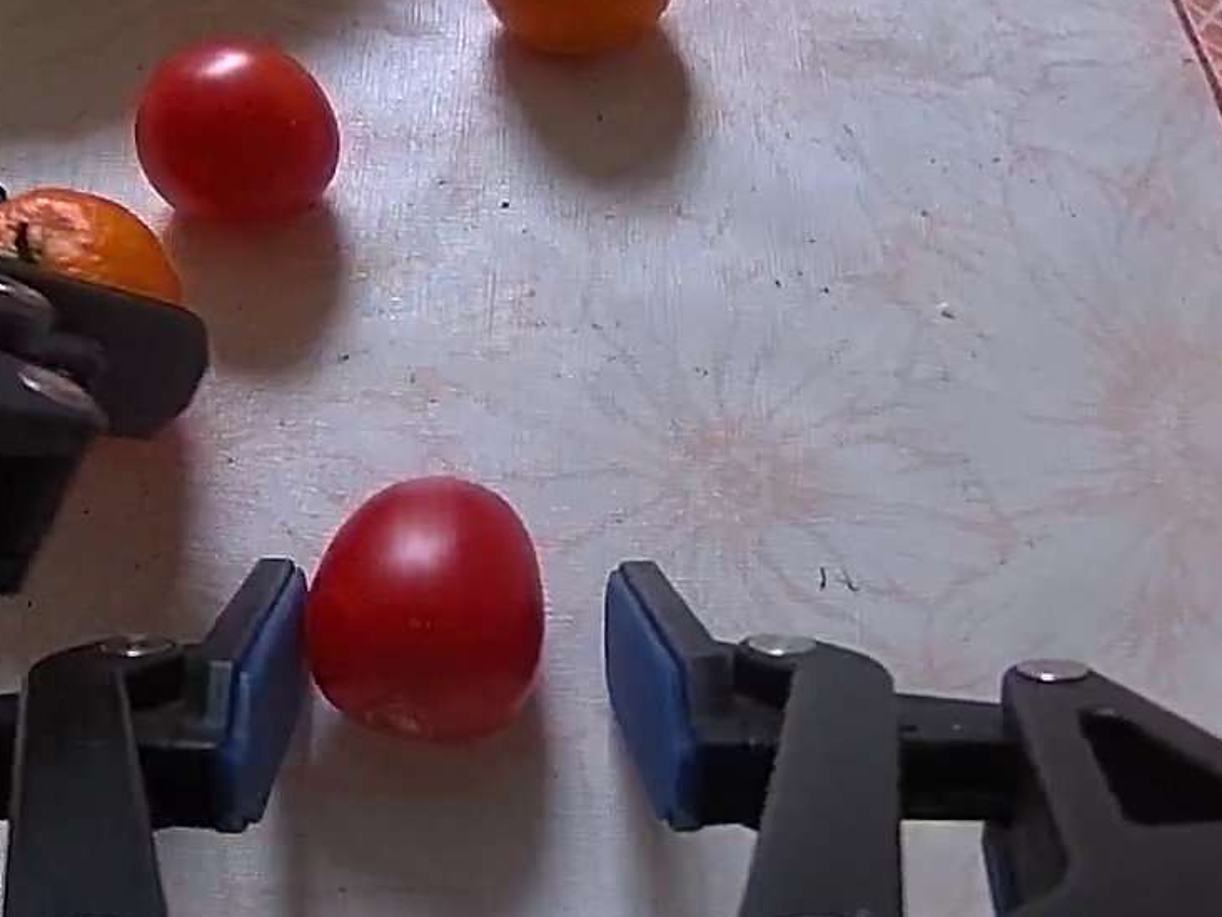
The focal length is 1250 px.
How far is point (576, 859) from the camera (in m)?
0.146
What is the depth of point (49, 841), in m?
0.068
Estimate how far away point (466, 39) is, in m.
0.229
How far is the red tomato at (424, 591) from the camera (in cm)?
14.0
